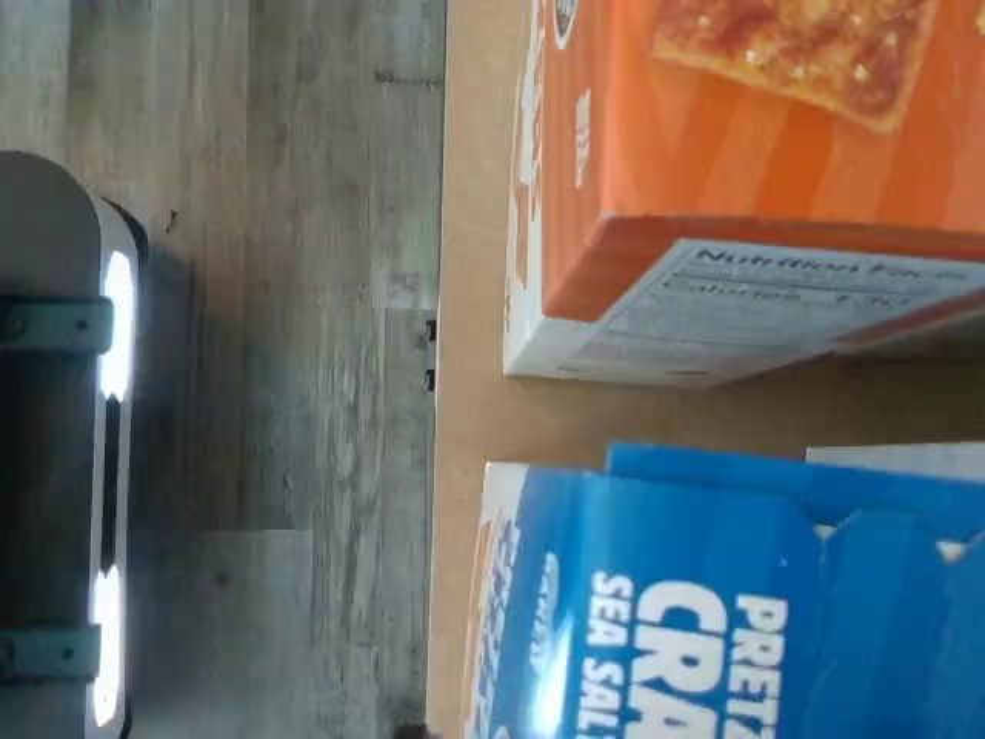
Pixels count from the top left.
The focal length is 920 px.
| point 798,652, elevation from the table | 21.6 centimeters |
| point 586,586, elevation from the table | 21.4 centimeters |
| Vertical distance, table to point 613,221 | 20.5 centimeters |
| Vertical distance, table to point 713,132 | 21.0 centimeters |
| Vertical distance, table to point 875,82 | 21.0 centimeters |
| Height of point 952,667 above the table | 21.4 centimeters |
